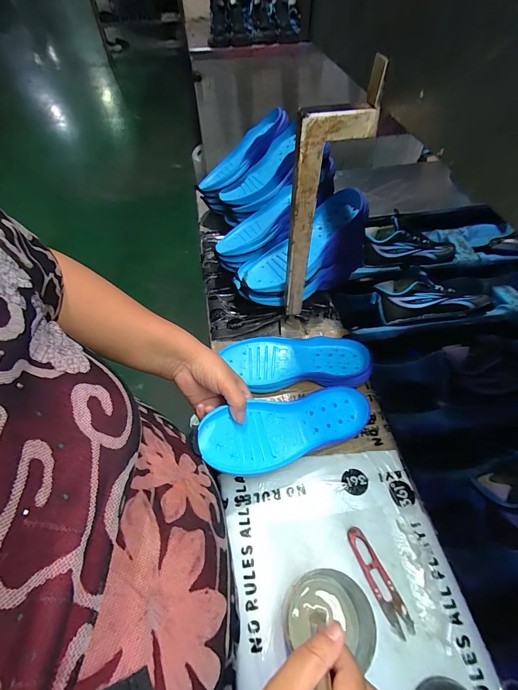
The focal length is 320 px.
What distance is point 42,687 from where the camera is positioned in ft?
0.472

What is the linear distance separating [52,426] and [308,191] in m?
0.336

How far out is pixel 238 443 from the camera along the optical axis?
390 mm

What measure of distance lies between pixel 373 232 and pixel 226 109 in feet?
3.140

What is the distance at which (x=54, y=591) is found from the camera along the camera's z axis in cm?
15.4

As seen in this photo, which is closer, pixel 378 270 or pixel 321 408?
pixel 321 408

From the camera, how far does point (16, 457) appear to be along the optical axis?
0.154 m

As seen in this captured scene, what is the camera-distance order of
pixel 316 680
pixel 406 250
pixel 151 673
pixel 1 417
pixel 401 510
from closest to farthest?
pixel 1 417 < pixel 151 673 < pixel 316 680 < pixel 401 510 < pixel 406 250

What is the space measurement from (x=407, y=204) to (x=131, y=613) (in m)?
0.898

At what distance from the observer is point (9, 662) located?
5.18 inches

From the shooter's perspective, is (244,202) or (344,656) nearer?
(344,656)

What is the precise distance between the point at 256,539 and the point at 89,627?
0.247m

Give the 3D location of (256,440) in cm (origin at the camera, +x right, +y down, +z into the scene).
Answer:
(-0.3, 12.0, 40.2)

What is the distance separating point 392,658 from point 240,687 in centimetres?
15.2

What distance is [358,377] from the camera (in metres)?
0.487

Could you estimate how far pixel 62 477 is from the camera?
17.2cm

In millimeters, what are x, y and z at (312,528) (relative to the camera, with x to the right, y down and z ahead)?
(65, 221, 388)

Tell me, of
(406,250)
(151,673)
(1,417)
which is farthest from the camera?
(406,250)

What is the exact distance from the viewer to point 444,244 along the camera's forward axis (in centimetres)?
76.5

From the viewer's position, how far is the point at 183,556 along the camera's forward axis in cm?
24.9

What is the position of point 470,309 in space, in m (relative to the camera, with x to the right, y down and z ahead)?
(0.418, -0.070, 0.637)

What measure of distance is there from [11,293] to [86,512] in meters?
0.130

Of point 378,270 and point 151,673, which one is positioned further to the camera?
point 378,270
